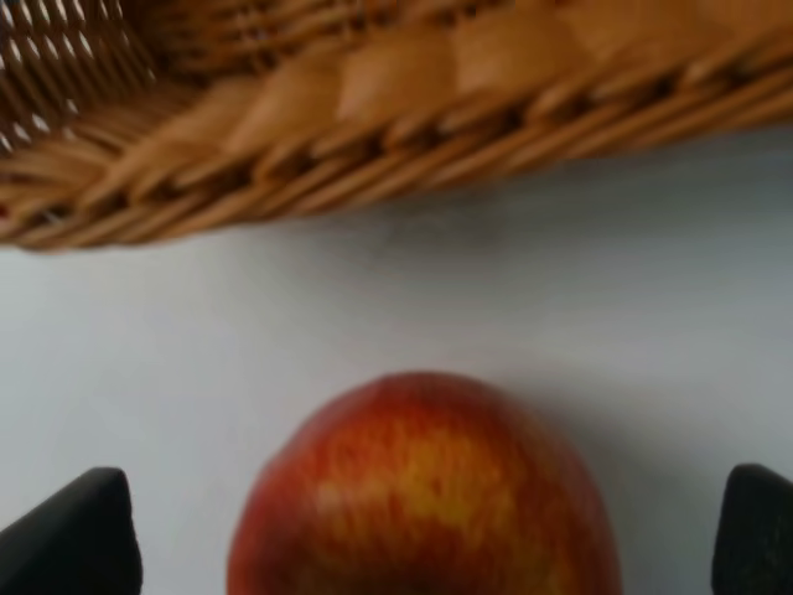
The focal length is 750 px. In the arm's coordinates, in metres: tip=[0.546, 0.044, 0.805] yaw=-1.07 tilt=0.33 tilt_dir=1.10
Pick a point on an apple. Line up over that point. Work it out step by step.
Apple: at (423, 486)
Where the gripper would land: (422, 466)
Error right in the picture ≈ 0.000 m
Error up in the picture ≈ -0.002 m
Picture right, in the arm's axes = (cos(yaw), sin(yaw)) = (cos(-1.07), sin(-1.07)) = (0.480, -0.877)
Picture up, in the arm's axes = (-sin(yaw), cos(yaw)) = (0.877, 0.480)
Move = error right × picture right + error up × picture up = 0.000 × (0.480, -0.877) + (-0.002) × (0.877, 0.480) = (-0.002, -0.001) m
New position = tip + move = (0.546, 0.044) + (-0.002, -0.001) = (0.544, 0.043) m
Distance to move = √((-0.002)² + (-0.001)²) = 0.002 m
Lined up to begin with (within 0.02 m)? 0.002 < 0.02, so yes
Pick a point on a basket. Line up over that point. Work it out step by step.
Basket: at (146, 154)
Where the gripper would land: (422, 466)
Error right in the picture ≈ -0.055 m
Error up in the picture ≈ 0.054 m
Picture right, in the arm's axes = (cos(yaw), sin(yaw)) = (cos(-1.07), sin(-1.07)) = (0.480, -0.877)
Picture up, in the arm's axes = (-sin(yaw), cos(yaw)) = (0.877, 0.480)
Move = error right × picture right + error up × picture up = -0.055 × (0.480, -0.877) + 0.054 × (0.877, 0.480) = (0.021, 0.074) m
New position = tip + move = (0.546, 0.044) + (0.021, 0.074) = (0.567, 0.118) m
Distance to move = √(0.021² + 0.074²) = 0.077 m
Lined up to begin with (within 0.02 m)? 0.077 ≥ 0.02, so no
